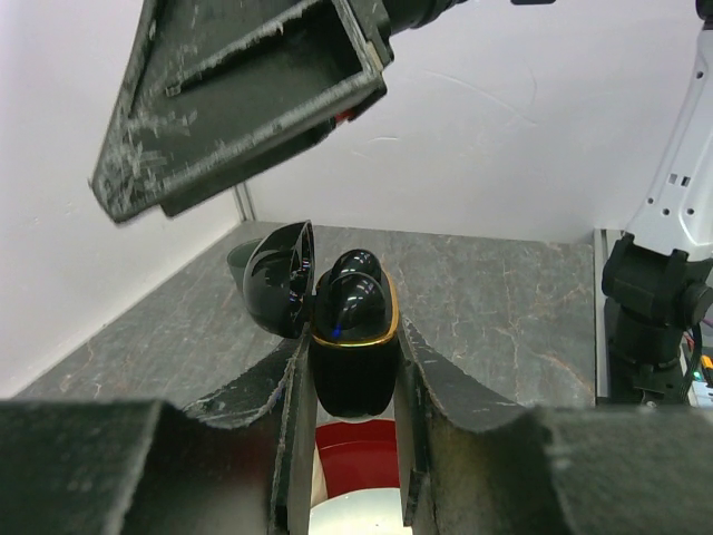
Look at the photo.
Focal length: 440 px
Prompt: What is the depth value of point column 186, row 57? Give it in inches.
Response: 4.4

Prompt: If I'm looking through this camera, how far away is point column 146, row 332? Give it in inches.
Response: 26.3

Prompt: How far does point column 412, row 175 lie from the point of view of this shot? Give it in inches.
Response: 31.9

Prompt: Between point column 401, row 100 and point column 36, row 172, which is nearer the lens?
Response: point column 36, row 172

